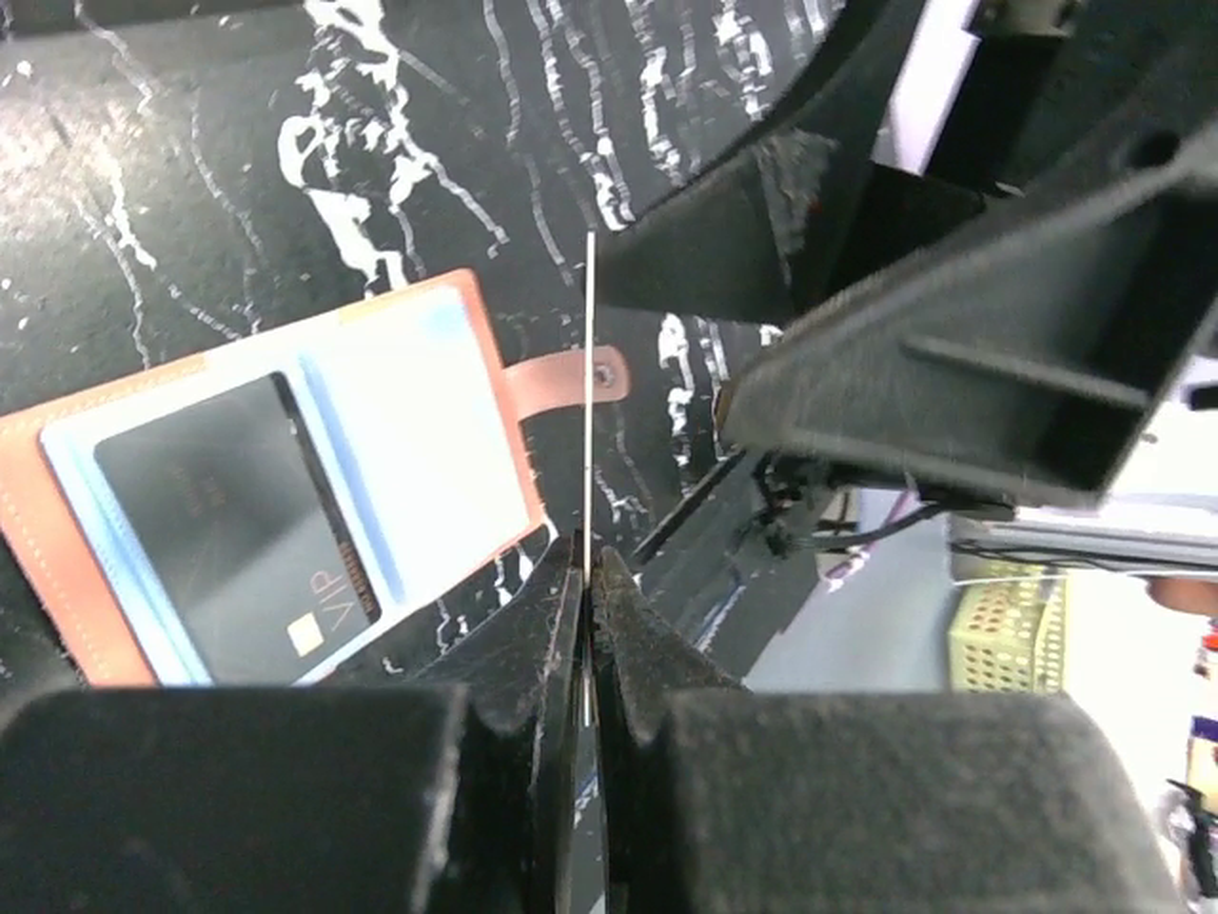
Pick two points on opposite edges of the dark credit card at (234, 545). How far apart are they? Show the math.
Real size ≈ 5.2 cm
Opposite edges: (158, 577), (336, 504)
Apparent size = √((336 − 158)² + (577 − 504)²) = 192 px
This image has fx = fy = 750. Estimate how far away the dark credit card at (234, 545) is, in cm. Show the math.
Depth = focal length × real size / apparent size = 750 × 5.2 / 192 = 20.3 cm
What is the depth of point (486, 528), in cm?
27.7
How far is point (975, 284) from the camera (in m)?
0.130
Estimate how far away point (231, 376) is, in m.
0.203
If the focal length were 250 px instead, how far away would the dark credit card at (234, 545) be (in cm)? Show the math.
Depth = focal length × real size / apparent size = 250 × 5.2 / 192 = 6.8 cm
